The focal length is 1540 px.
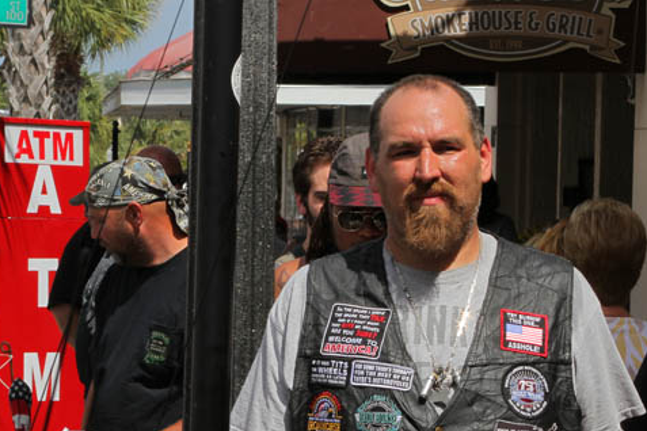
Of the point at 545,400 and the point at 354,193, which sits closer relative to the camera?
the point at 545,400

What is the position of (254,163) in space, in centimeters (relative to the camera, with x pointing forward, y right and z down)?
(345, -15, -12)

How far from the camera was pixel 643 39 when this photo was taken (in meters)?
9.66

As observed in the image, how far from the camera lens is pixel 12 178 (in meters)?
11.0

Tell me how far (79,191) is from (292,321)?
835cm

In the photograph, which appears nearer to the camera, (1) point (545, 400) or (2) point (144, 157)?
(1) point (545, 400)

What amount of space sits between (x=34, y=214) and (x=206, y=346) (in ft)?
25.6

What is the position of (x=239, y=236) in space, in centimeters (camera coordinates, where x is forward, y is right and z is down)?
(348, -19, 5)

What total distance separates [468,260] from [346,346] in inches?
12.7

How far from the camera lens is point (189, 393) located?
3.46 metres

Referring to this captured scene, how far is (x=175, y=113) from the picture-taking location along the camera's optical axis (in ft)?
75.8

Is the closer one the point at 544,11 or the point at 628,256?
the point at 628,256

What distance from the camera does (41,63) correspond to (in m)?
22.7

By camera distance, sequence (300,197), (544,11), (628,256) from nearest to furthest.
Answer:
(628,256)
(300,197)
(544,11)

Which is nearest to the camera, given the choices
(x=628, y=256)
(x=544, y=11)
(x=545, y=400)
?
(x=545, y=400)

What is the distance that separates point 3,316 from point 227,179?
303 inches

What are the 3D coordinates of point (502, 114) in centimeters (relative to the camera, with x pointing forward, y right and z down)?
(1478, 172, -97)

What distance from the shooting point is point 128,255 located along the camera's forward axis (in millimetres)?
4938

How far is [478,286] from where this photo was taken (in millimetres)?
3099

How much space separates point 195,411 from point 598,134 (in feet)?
28.2

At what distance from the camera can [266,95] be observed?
356 cm

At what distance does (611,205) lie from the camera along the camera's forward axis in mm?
4465

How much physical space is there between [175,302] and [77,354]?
0.59m
